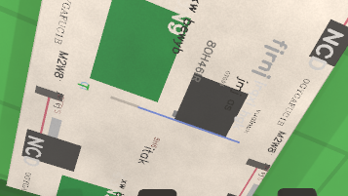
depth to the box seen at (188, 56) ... 188 mm
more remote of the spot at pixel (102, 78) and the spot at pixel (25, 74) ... the spot at pixel (25, 74)
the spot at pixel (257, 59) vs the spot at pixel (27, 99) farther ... the spot at pixel (27, 99)
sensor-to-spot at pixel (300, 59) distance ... 181 mm
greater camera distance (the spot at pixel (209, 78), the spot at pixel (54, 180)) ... the spot at pixel (54, 180)
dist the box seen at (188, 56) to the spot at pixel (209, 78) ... 16 mm
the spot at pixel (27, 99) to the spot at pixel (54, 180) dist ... 55 mm
